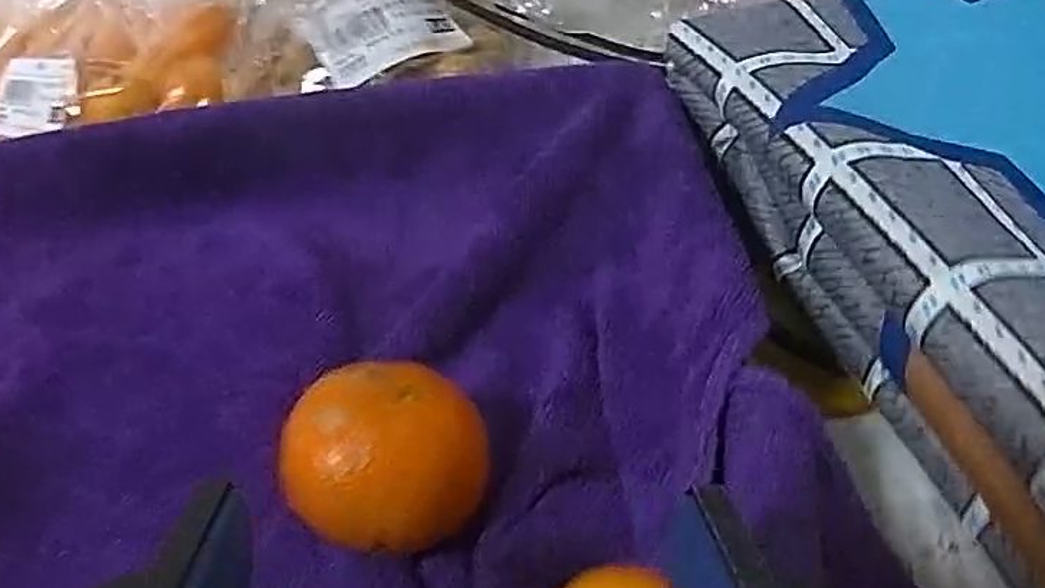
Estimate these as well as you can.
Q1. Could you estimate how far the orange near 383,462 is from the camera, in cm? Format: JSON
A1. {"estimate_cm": 16.5}

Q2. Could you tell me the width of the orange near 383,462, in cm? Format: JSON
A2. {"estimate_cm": 4.2}

